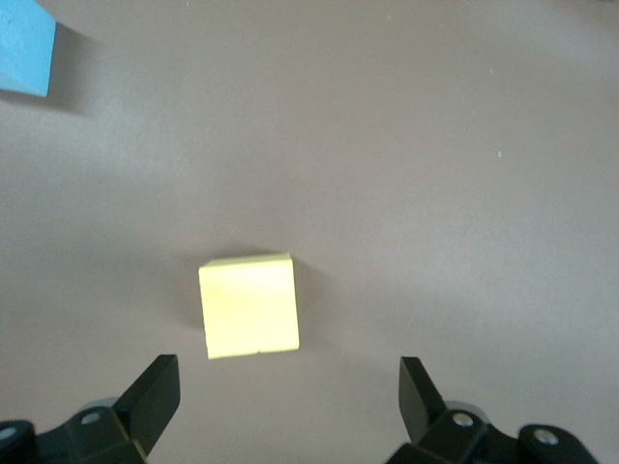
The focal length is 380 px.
left or right of the jaws: the light blue block seen at (26, 26)
Format: JSON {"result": "left"}
to point at the yellow block seen at (248, 292) how must the gripper move in left right and up down
Report lengths in cm. Format: JSON Positive means right and down. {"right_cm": -3.3, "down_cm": -1.7}
Robot self-check: advance 21 cm in gripper direction; still short of the light blue block seen at (26, 26)? Format: JSON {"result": false}
Estimate depth: the yellow block seen at (248, 292). Report lengths in cm. Format: JSON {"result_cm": 25.1}
